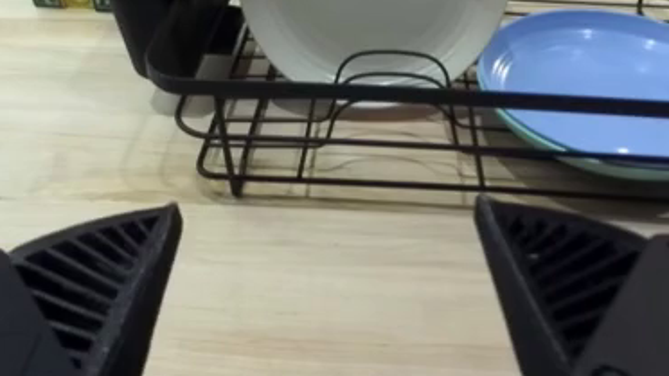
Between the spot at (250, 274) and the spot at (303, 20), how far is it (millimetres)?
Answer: The spot at (303, 20) and the spot at (250, 274) are 182 mm apart.
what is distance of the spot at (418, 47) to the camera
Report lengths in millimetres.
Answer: The range from the camera to the spot at (418, 47) is 449 mm.
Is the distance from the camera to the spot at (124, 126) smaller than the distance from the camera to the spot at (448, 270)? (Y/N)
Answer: N
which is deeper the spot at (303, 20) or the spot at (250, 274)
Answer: Of the spot at (303, 20) and the spot at (250, 274), the one with the larger depth is the spot at (303, 20).
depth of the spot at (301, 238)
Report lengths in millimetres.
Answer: From the viewpoint of this photo, the spot at (301, 238) is 387 mm away.
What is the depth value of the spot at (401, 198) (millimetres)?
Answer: From where the picture was taken, the spot at (401, 198) is about 411 mm away.
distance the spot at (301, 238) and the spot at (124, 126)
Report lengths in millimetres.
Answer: The straight-line distance between the spot at (301, 238) and the spot at (124, 126) is 168 mm.
